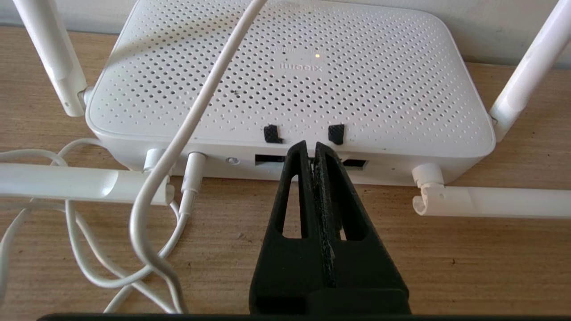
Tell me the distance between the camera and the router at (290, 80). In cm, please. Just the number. 15.1
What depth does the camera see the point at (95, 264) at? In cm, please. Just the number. 13.3
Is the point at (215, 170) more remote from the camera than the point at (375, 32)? no
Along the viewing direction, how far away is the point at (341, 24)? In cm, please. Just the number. 17.8
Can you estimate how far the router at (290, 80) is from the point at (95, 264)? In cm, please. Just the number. 12.8
